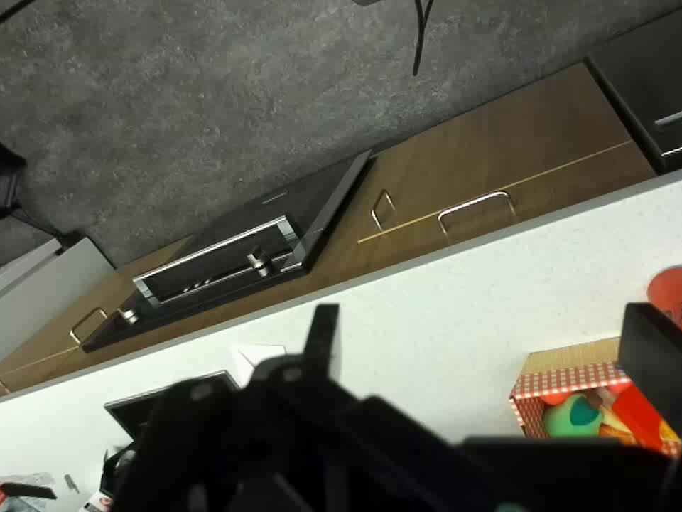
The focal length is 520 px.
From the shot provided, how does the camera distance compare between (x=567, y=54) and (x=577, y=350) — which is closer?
(x=577, y=350)

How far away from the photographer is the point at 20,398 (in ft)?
3.82

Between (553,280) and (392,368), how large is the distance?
0.29m

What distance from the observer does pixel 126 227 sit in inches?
87.50

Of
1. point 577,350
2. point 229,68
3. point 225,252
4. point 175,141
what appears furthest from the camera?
point 175,141

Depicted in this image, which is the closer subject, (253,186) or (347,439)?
(347,439)

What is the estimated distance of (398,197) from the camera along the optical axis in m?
1.08

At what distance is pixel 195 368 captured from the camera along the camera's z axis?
943 mm

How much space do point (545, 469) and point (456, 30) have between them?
1532 millimetres

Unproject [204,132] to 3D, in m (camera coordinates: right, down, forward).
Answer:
(-0.479, -0.437, 1.885)

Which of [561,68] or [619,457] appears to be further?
[561,68]

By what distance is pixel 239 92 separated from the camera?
1.76 meters

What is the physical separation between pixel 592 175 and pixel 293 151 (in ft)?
4.10

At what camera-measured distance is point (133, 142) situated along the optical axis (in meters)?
1.99

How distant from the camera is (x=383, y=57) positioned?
154.3 cm

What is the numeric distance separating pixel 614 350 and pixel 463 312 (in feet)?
0.64

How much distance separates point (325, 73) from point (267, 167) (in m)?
0.42

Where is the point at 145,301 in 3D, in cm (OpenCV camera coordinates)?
(-49.3, 11.4, 135.5)

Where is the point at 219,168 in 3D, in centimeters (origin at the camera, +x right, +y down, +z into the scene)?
(-44.5, -32.2, 195.0)

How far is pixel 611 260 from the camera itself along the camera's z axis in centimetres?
61.0

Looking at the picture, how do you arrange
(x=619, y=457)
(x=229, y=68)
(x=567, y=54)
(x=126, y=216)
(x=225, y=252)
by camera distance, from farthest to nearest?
(x=126, y=216), (x=229, y=68), (x=567, y=54), (x=225, y=252), (x=619, y=457)

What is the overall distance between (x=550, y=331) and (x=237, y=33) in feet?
4.53

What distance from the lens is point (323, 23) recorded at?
5.075ft
